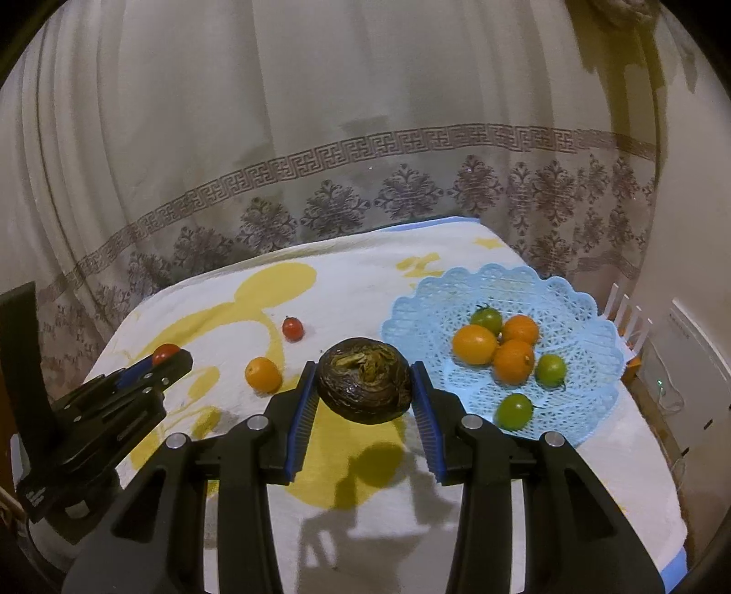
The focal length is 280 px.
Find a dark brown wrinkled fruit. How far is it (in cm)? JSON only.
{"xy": [364, 380], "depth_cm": 10.5}
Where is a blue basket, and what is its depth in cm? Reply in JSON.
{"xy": [422, 324], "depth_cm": 27.2}
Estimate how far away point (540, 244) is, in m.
0.555
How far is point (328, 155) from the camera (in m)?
0.487
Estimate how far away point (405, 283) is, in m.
0.369
